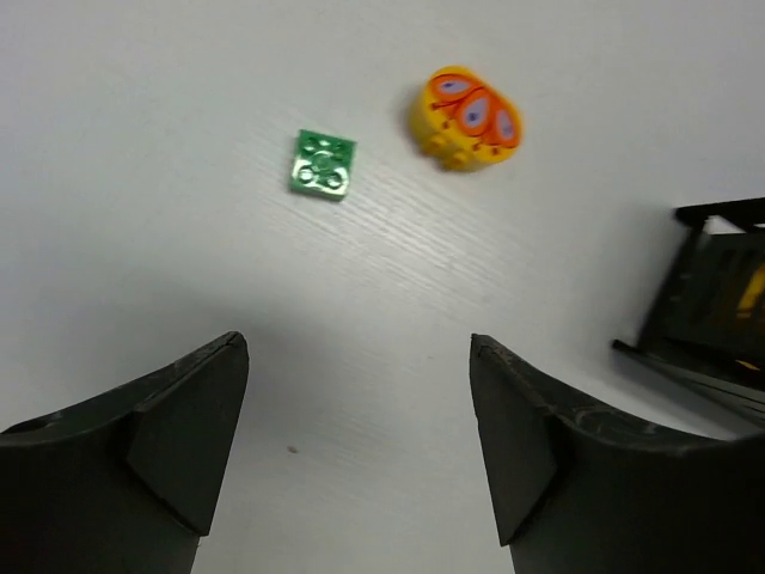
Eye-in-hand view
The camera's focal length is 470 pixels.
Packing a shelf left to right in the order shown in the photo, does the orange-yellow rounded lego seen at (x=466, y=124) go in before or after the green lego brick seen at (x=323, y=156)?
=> After
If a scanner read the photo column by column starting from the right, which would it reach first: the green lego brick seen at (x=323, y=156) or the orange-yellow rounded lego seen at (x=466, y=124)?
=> The orange-yellow rounded lego
